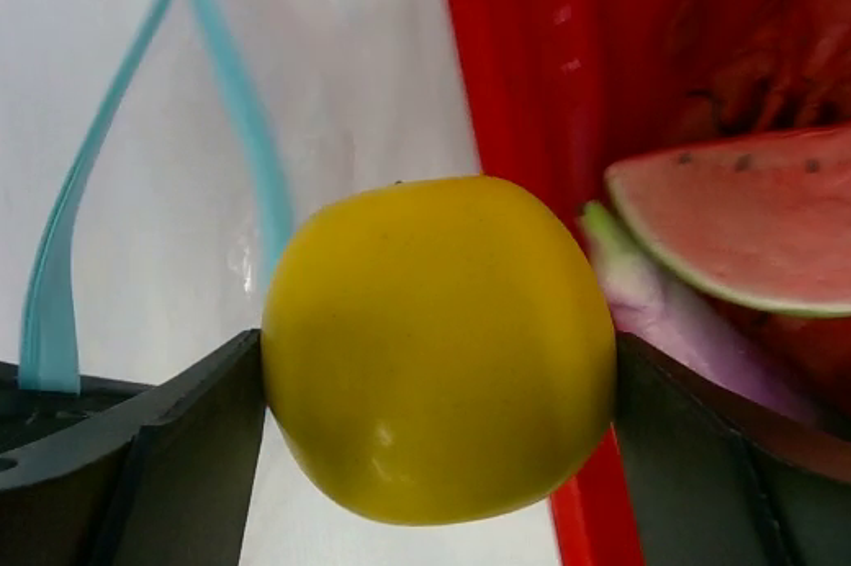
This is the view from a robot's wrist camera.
With two side-by-side cameras at this spot, which would have the smaller pixel offset between views: the yellow fruit at [437, 332] or the watermelon wedge?
The watermelon wedge.
To bring the yellow fruit at [437, 332] into the middle of the view after focusing on the watermelon wedge, should I tell the operator to pan right or left?
Left.
Starting at the yellow fruit at [437, 332] in the picture, which horizontal direction leads away from the watermelon wedge, left or right?
Left.
In a nearest-first ordering of the yellow fruit at [437, 332] and the watermelon wedge by distance from the camera, would placing the watermelon wedge first be correct or wrong?
Wrong.
Suppose the picture is drawn on a screen starting at its bottom row. Which shows up first, the yellow fruit at [437, 332] or the watermelon wedge?
The yellow fruit.
